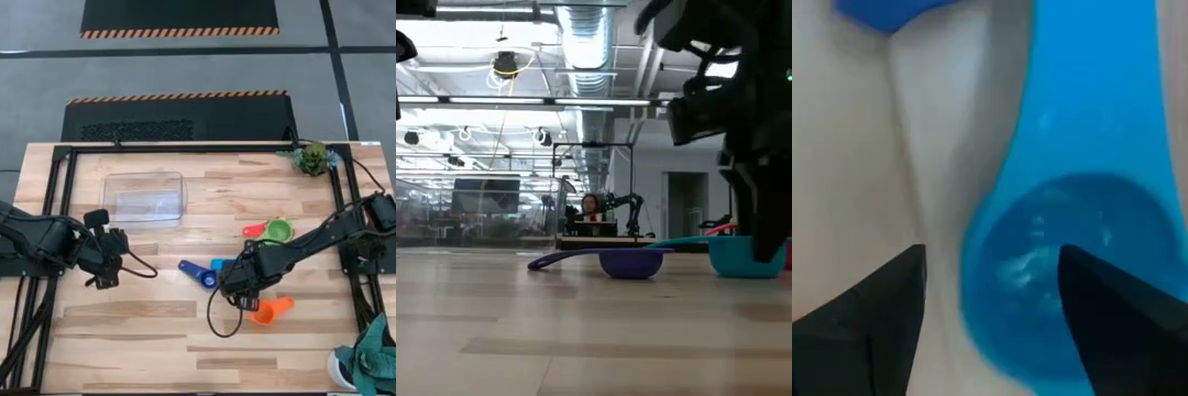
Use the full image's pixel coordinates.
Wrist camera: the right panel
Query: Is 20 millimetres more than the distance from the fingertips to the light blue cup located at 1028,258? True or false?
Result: true
